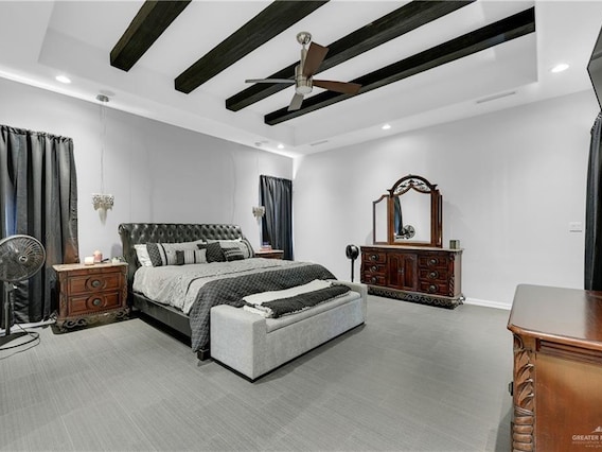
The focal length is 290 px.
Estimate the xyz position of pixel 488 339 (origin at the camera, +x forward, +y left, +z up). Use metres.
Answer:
(3.23, -2.04, -1.24)

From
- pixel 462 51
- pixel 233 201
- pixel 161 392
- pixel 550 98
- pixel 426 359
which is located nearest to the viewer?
pixel 161 392

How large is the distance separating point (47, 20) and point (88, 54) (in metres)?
0.91

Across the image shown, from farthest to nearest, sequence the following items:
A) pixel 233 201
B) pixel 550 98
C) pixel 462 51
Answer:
pixel 233 201, pixel 550 98, pixel 462 51

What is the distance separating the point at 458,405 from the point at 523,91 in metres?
3.88

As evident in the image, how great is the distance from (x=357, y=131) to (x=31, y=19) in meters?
4.33

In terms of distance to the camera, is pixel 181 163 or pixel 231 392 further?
pixel 181 163

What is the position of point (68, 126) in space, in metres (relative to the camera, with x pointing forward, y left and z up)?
(3.77, 3.09, 1.32)

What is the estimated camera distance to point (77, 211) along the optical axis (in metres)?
3.83

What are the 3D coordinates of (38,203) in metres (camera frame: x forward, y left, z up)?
(3.45, 3.20, 0.28)

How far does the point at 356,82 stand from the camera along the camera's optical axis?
13.8 feet

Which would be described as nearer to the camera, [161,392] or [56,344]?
[161,392]

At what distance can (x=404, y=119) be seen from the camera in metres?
4.69

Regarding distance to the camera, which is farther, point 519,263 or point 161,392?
point 519,263

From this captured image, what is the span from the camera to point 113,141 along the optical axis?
4.19m

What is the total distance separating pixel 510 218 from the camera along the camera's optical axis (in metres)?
4.35

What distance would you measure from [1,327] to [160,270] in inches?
70.7

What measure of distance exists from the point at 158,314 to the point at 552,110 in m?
5.75

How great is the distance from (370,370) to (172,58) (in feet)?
13.6

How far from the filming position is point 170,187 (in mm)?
4828

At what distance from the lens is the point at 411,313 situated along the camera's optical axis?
417 centimetres

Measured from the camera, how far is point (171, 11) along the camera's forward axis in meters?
2.54

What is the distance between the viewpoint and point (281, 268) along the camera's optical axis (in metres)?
3.58
